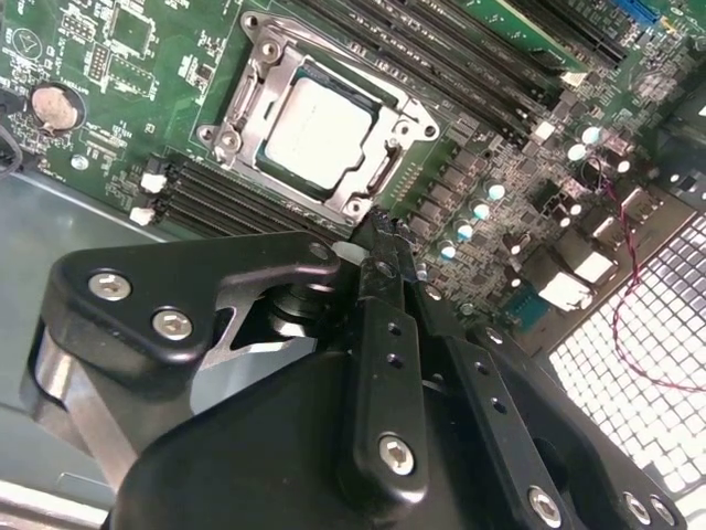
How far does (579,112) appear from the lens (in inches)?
8.12

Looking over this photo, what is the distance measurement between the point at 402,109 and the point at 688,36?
0.127 metres

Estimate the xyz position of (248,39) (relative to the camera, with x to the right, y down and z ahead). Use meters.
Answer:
(-0.045, -0.099, 0.192)

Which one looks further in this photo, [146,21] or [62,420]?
[146,21]

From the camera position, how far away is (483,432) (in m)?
0.074

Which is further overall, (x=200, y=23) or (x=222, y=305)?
(x=200, y=23)

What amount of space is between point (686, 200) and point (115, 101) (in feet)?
0.891

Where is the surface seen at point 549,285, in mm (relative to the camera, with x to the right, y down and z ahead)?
(102, 12, 224)

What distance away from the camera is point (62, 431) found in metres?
0.076

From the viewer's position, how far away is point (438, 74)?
0.649ft

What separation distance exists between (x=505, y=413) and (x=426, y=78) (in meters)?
0.163

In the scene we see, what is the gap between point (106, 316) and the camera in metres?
0.065

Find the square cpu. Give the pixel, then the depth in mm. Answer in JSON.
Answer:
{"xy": [321, 133], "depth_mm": 205}

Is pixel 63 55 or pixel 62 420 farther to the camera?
pixel 63 55

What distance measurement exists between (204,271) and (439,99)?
0.159 metres

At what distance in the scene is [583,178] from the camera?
0.693 feet

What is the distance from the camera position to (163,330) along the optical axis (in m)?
0.068

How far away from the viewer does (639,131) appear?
0.693 feet

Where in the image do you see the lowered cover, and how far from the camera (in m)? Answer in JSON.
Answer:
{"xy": [252, 102], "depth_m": 0.201}
